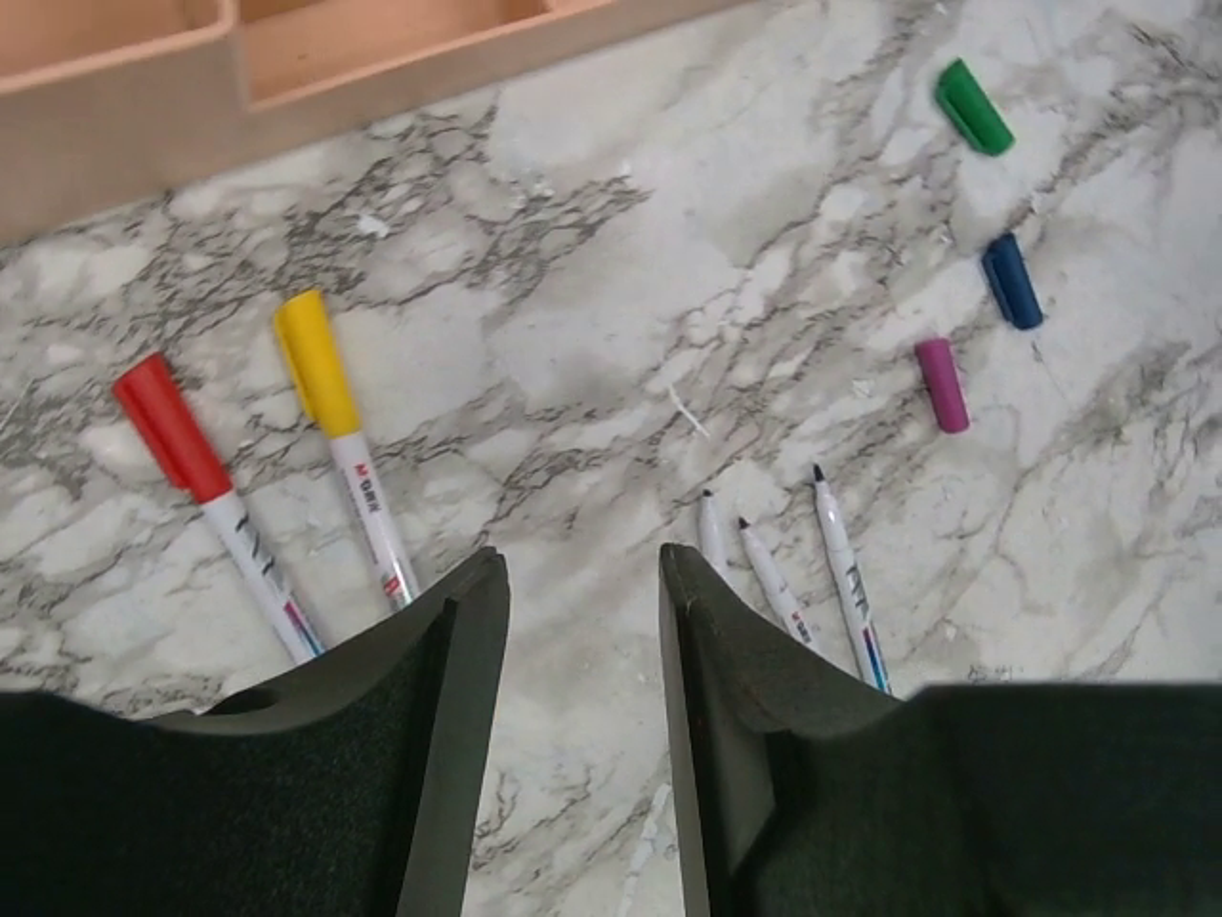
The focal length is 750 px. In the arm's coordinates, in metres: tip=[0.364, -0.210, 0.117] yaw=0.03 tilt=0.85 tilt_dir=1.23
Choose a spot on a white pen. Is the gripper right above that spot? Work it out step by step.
White pen: pixel (854, 606)
Where the gripper would land: (473, 496)
Error right in the image ≈ 0.150 m
Error up in the image ≈ -0.053 m
Image right, in the arm's axes = (cos(yaw), sin(yaw)) = (cos(0.03), sin(0.03)) = (1.000, 0.030)
Image up, in the arm's axes = (-sin(yaw), cos(yaw)) = (-0.030, 1.000)
Move = error right × image right + error up × image up = 0.150 × (1.000, 0.030) + (-0.053) × (-0.030, 1.000) = (0.152, -0.049) m
Target = tip + move = (0.364, -0.210) + (0.152, -0.049) = (0.516, -0.259) m
Length of the move = √(0.152² + (-0.049)²) = 0.160 m
Lined up (within 0.02 m)? 0.160 ≥ 0.02, so no
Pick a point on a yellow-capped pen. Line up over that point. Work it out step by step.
Yellow-capped pen: pixel (302, 329)
Where the gripper would land: (473, 496)
Error right in the image ≈ -0.049 m
Error up in the image ≈ 0.052 m
Image right, in the arm's axes = (cos(yaw), sin(yaw)) = (cos(0.03), sin(0.03)) = (1.000, 0.030)
Image up, in the arm's axes = (-sin(yaw), cos(yaw)) = (-0.030, 1.000)
Move = error right × image right + error up × image up = -0.049 × (1.000, 0.030) + 0.052 × (-0.030, 1.000) = (-0.051, 0.051) m
Target = tip + move = (0.364, -0.210) + (-0.051, 0.051) = (0.313, -0.159) m
Length of the move = √((-0.051)² + 0.051²) = 0.072 m
Lined up already (within 0.02 m)? 0.072 ≥ 0.02, so no
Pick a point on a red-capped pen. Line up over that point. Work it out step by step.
Red-capped pen: pixel (146, 390)
Where the gripper would land: (473, 496)
Error right in the image ≈ -0.088 m
Error up in the image ≈ 0.035 m
Image right, in the arm's axes = (cos(yaw), sin(yaw)) = (cos(0.03), sin(0.03)) = (1.000, 0.030)
Image up, in the arm's axes = (-sin(yaw), cos(yaw)) = (-0.030, 1.000)
Move = error right × image right + error up × image up = -0.088 × (1.000, 0.030) + 0.035 × (-0.030, 1.000) = (-0.089, 0.032) m
Target = tip + move = (0.364, -0.210) + (-0.089, 0.032) = (0.275, -0.178) m
Length of the move = √((-0.089)² + 0.032²) = 0.095 m
Lined up already (within 0.02 m)? 0.095 ≥ 0.02, so no
